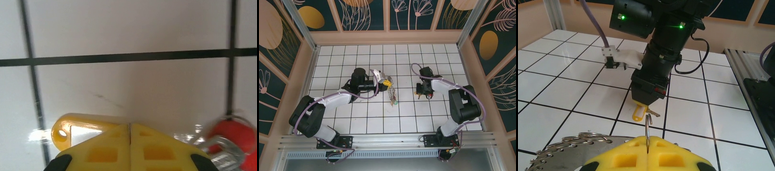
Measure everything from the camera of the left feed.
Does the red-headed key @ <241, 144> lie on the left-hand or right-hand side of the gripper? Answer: right
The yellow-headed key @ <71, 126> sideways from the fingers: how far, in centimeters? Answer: left 3.2 centimeters
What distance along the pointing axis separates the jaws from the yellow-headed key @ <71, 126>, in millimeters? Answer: 9 millimeters
